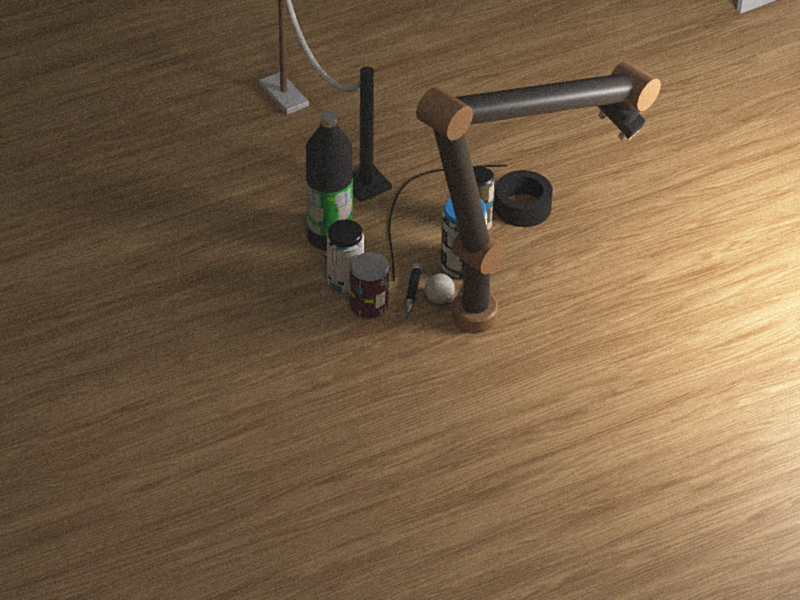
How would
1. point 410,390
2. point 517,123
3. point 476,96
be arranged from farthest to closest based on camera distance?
point 517,123
point 410,390
point 476,96

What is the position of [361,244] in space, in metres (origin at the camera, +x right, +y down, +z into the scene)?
(-0.072, -0.104, 4.742)

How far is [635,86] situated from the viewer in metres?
4.534

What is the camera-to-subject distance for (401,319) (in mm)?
4770

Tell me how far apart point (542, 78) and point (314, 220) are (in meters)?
0.687

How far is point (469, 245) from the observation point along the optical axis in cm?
459.5

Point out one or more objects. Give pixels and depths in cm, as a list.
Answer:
- can [369,285]: 470.1 cm
- marker [412,287]: 480.3 cm

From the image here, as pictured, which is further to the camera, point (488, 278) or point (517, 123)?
point (517, 123)

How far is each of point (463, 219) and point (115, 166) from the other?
2.854ft

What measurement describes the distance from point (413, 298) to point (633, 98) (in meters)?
0.587

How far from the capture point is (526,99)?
14.375 feet

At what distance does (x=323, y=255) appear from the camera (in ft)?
15.957

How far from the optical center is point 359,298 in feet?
15.529

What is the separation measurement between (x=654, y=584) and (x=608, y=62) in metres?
1.370

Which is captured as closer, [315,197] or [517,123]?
[315,197]

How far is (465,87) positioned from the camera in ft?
17.166

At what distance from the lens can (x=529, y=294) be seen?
189.78 inches

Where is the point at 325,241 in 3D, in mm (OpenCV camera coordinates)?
(-144, -113, 4876)
